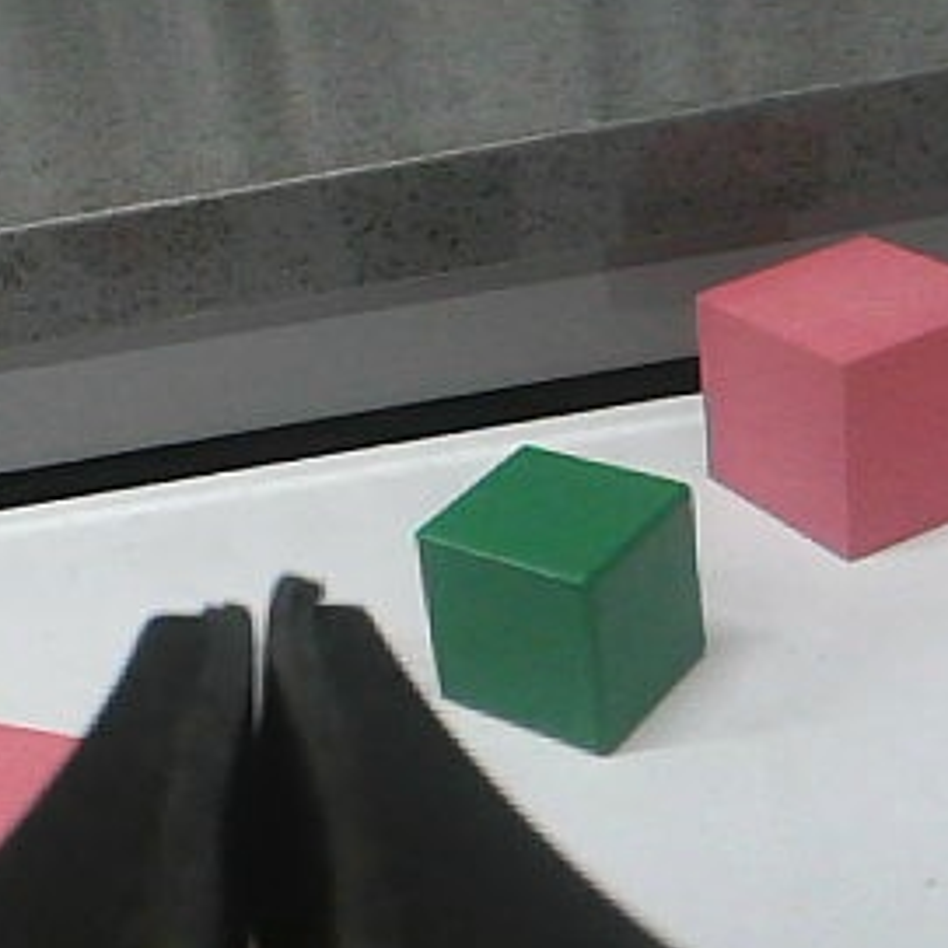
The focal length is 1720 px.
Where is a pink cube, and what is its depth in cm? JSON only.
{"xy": [862, 365], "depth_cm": 43.6}
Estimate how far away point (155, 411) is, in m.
0.556
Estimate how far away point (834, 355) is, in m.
0.439
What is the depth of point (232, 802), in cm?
9.2
